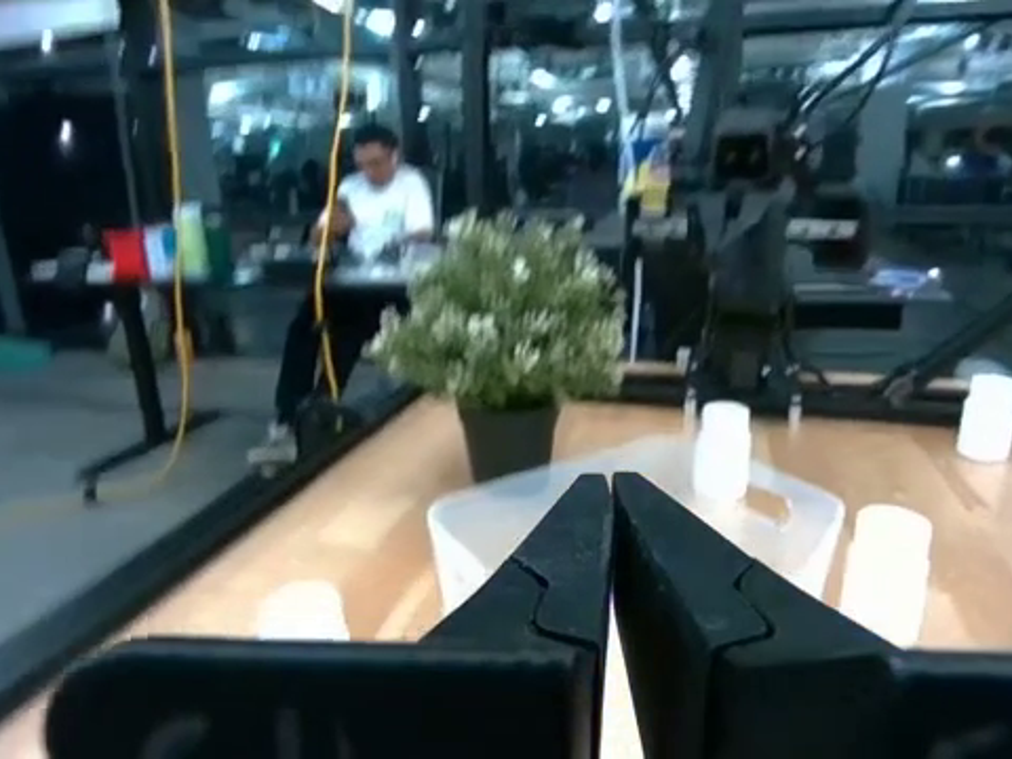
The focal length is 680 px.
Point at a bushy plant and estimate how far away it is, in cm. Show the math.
Pixel: (507, 317)
Edges: (412, 304), (623, 317)
Span in pixels = √((623 − 412)² + (317 − 304)²) = 211 px
Physical span ≈ 16.0 cm
Depth = focal length × physical span ÷ span in pixels = 680 × 16.0 ÷ 211 = 51.6 cm
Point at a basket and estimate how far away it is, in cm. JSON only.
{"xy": [477, 517], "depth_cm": 38.4}
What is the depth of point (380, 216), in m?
2.85
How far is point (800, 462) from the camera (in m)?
0.61
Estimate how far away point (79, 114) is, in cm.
356.9
